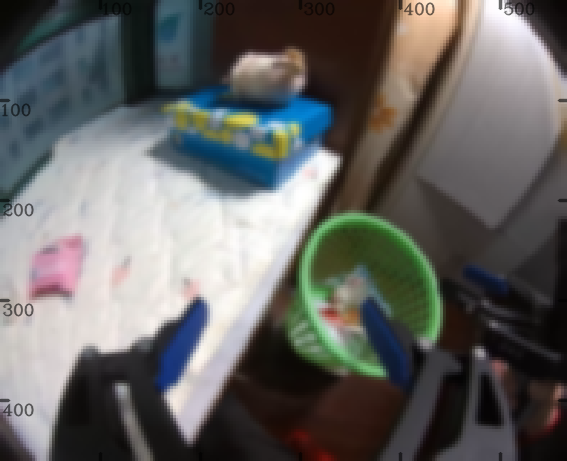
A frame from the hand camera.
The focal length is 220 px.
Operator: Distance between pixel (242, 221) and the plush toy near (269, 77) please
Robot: approximately 18.0 cm
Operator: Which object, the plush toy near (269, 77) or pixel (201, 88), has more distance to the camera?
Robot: pixel (201, 88)
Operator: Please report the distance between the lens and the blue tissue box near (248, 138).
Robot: approximately 22.4 cm
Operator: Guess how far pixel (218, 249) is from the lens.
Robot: approximately 22.1 cm
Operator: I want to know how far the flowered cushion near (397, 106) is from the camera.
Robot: approximately 47.2 cm
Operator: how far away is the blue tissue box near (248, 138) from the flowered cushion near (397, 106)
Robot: approximately 51.4 cm
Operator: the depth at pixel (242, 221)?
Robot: approximately 24.7 cm
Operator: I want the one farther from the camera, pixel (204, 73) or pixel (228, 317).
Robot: pixel (204, 73)
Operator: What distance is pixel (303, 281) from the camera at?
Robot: approximately 26.6 cm
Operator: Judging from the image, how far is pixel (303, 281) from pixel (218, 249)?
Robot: approximately 11.1 cm
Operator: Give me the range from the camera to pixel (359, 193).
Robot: approximately 78.6 cm
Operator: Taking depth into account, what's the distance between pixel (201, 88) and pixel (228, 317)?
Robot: approximately 69.5 cm
